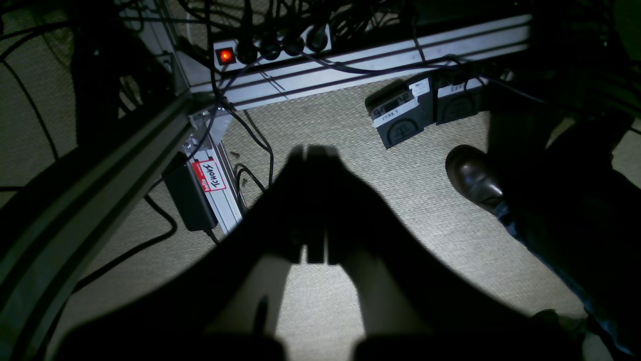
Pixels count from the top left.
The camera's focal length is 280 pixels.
[request] Locate the carpet and estimate the distance from the camera (cm).
[reply] (450, 240), 85.2 centimetres
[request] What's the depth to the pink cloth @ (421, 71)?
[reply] I can't tell, because I don't see any pink cloth.
